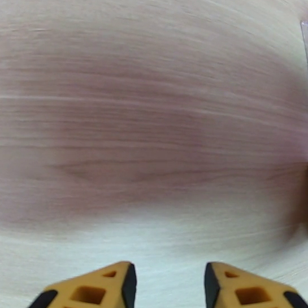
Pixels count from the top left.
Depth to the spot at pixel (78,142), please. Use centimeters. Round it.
13 cm
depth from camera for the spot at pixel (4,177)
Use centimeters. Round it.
11 cm
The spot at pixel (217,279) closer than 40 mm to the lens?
No
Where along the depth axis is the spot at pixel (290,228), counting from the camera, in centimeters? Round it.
19 cm
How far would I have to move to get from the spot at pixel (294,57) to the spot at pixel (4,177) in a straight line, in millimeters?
248 mm
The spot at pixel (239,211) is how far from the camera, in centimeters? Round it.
16 cm
